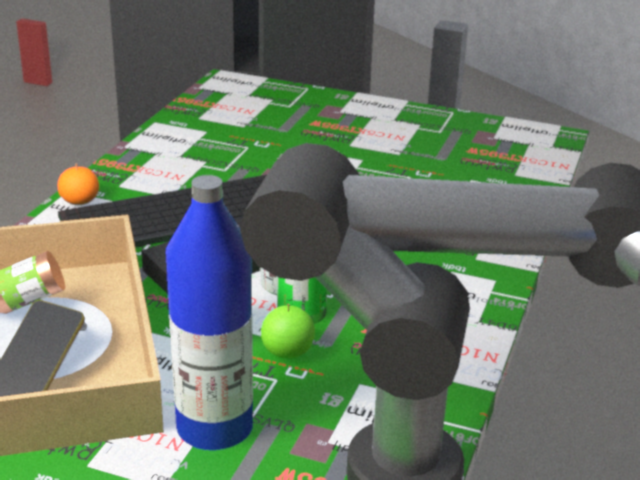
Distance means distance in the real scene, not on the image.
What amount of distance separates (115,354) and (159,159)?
1.832ft

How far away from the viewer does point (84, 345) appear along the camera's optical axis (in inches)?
51.85

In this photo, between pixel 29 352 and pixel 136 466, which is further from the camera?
pixel 29 352

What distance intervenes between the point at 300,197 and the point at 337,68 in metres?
1.39

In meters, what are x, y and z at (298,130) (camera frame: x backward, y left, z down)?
(-1.913, 0.039, -0.198)

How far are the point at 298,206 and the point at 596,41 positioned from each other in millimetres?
3478

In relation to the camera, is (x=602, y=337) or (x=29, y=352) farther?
(x=602, y=337)

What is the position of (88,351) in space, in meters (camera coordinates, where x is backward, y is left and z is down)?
(-1.299, 0.285, 0.137)

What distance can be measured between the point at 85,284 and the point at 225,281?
447mm

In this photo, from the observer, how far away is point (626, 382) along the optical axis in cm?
279.6

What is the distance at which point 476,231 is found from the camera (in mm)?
1026

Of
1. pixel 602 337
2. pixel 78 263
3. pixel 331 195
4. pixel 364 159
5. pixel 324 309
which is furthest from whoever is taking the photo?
pixel 602 337

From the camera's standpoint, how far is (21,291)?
4.337ft

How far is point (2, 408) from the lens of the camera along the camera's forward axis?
1.12 m

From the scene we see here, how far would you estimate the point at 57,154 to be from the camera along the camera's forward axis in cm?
389.2

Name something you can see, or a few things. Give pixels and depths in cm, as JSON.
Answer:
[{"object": "bottle", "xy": [211, 323], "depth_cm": 108.5}]

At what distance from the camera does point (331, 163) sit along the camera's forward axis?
1001mm

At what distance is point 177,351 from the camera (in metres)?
1.12
